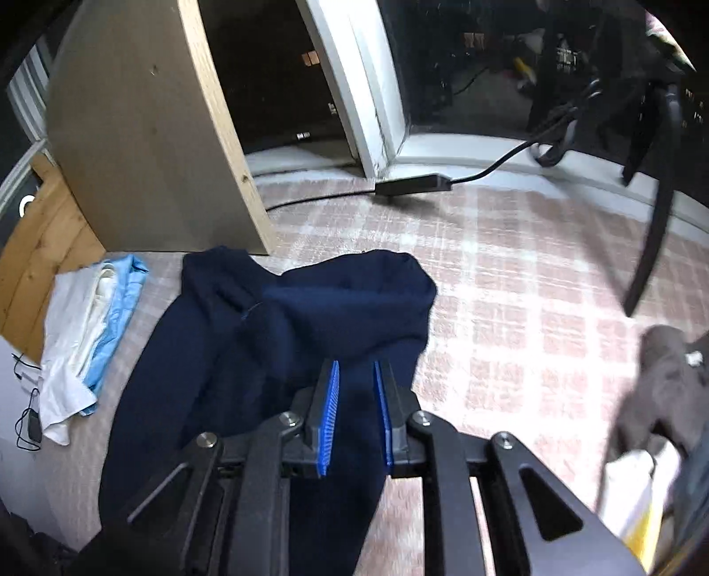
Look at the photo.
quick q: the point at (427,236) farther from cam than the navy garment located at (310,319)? yes
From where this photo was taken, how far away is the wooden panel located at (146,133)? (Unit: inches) 6.7in
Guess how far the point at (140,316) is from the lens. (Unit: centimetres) 28.4cm
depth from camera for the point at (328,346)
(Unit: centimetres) 15.3cm
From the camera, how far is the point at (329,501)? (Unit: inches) 4.6in
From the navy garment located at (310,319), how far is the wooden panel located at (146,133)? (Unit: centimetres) 24.2cm
